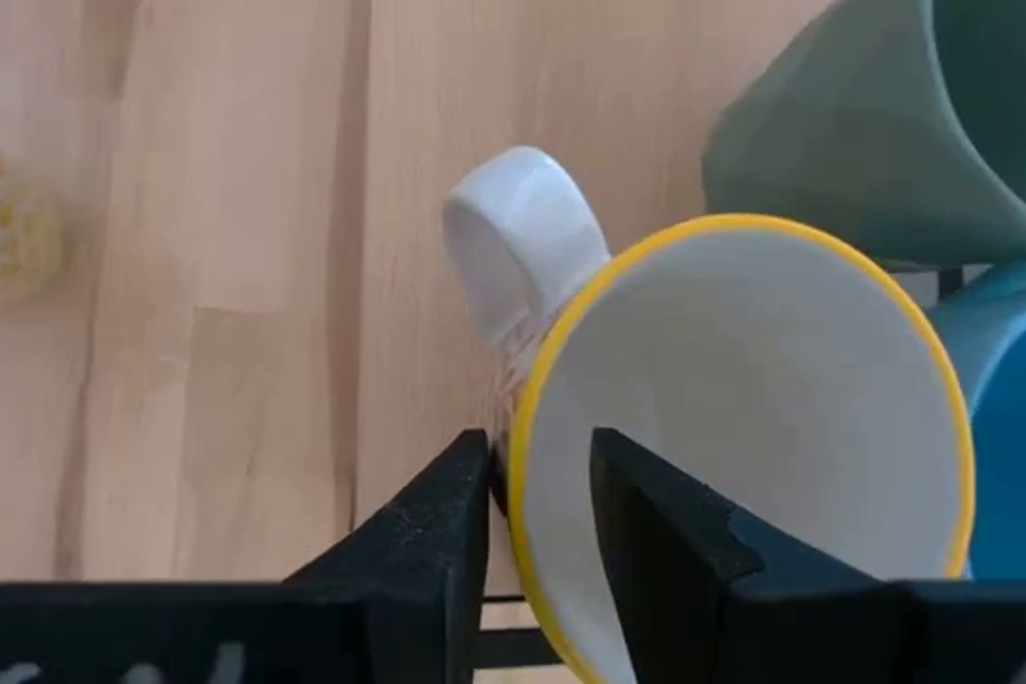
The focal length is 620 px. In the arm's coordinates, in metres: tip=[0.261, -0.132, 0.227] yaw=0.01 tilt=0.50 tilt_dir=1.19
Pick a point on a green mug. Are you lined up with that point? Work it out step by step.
Green mug: at (907, 135)
Going straight down, the gripper lands at: (415, 421)
Offset right in the picture ~ 0.086 m
Offset up in the picture ~ 0.068 m
Picture right, in the arm's axes = (cos(yaw), sin(yaw)) = (cos(0.01), sin(0.01)) = (1.000, 0.010)
Picture up, in the arm's axes = (-sin(yaw), cos(yaw)) = (-0.010, 1.000)
Move = offset right * picture right + offset up * picture up = 0.086 * (1.000, 0.010) + 0.068 * (-0.010, 1.000) = (0.085, 0.069) m
Goal = tip + move = (0.261, -0.132) + (0.085, 0.069) = (0.346, -0.063) m
Distance to move = sqrt(0.085**2 + 0.069**2) = 0.109 m
Lined up (within 0.02 m)? 0.109 >= 0.02, so no
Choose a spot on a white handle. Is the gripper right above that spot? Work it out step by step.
White handle: at (523, 234)
Going straight down, the gripper lands at: (415, 421)
Offset right in the picture ~ -0.005 m, ignoring height (the point only appears right of the landing spot because of the viewpoint)
Offset up in the picture ~ 0.039 m
Picture right, in the arm's axes = (cos(yaw), sin(yaw)) = (cos(0.01), sin(0.01)) = (1.000, 0.010)
Picture up, in the arm's axes = (-sin(yaw), cos(yaw)) = (-0.010, 1.000)
Move = offset right * picture right + offset up * picture up = -0.005 * (1.000, 0.010) + 0.039 * (-0.010, 1.000) = (-0.005, 0.039) m
Goal = tip + move = (0.261, -0.132) + (-0.005, 0.039) = (0.256, -0.093) m
Distance to move = sqrt((-0.005)**2 + 0.039**2) = 0.039 m
Lined up (within 0.02 m)? 0.039 >= 0.02, so no
